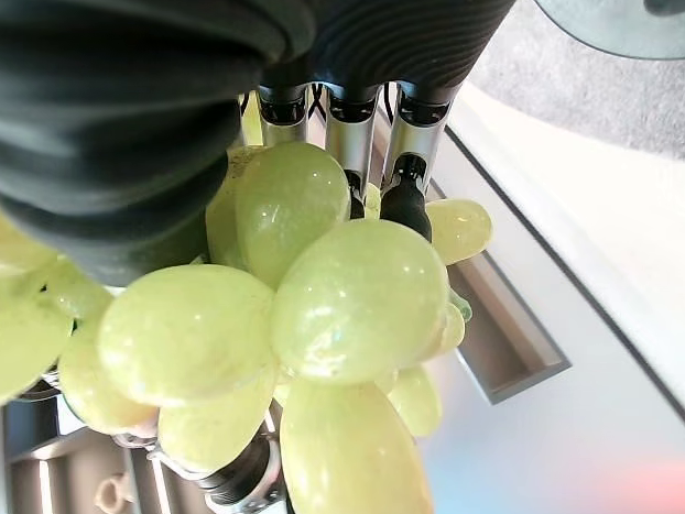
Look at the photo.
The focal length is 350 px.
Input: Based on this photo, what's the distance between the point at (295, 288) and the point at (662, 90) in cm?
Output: Approximately 115.0 cm.
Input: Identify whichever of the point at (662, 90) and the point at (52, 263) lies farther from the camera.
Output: The point at (662, 90) is more distant.
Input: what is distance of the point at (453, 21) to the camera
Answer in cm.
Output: Roughly 6.9 cm from the viewpoint.
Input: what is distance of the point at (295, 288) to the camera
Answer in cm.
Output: 6.1 cm.
